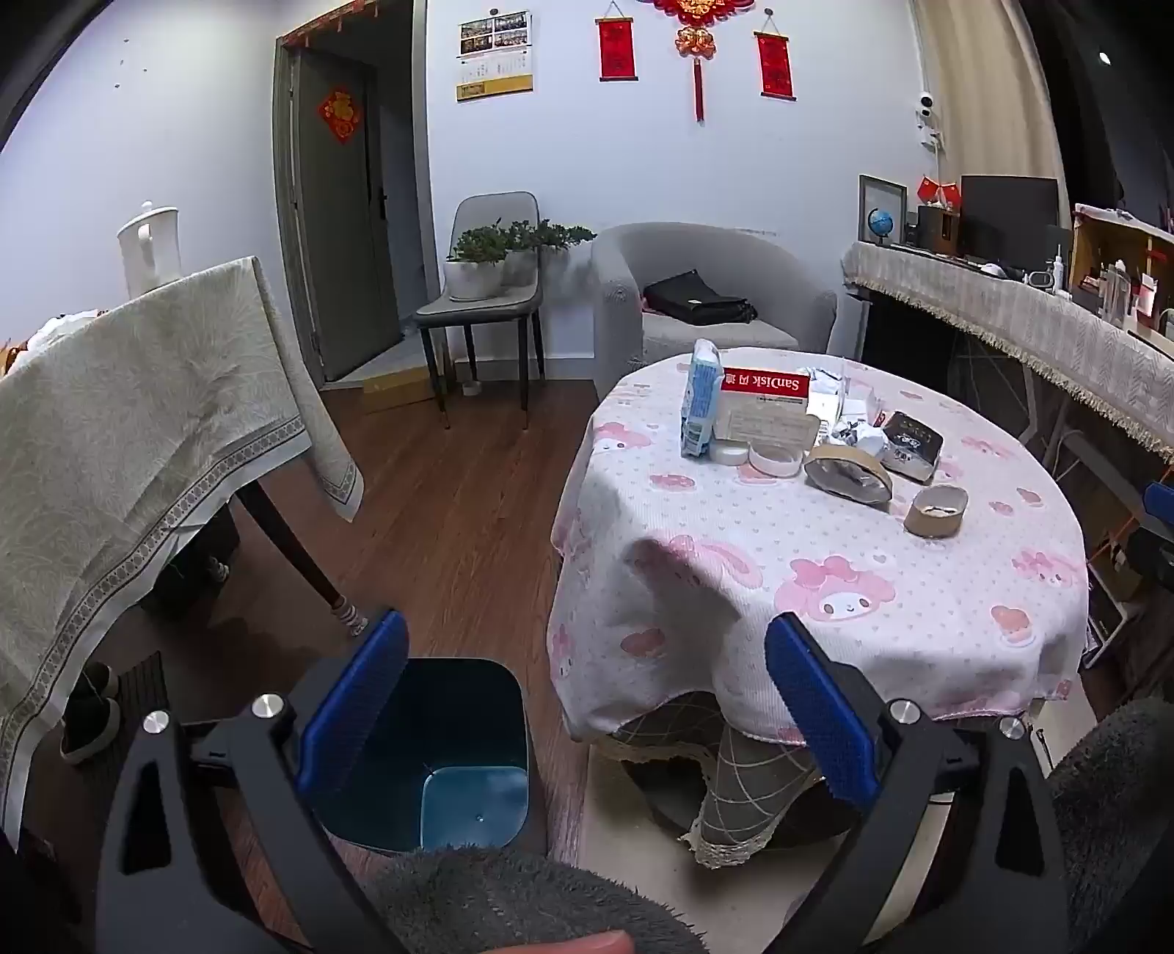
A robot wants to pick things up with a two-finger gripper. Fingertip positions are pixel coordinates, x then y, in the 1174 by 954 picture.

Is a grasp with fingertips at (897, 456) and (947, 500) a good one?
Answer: No

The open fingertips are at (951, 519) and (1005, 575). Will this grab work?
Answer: No

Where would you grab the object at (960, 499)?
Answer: [[912, 495], [961, 541]]

